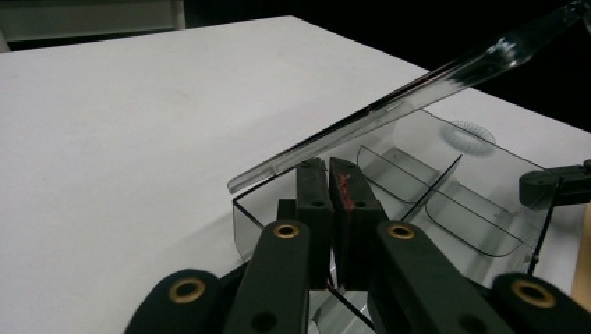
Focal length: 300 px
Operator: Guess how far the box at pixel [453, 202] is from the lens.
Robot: 0.233 m
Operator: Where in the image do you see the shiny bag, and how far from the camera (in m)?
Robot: not visible
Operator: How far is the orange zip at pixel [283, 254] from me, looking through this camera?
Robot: not visible
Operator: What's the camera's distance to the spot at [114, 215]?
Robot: 0.181 m
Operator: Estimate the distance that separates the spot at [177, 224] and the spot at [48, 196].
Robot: 0.083 m
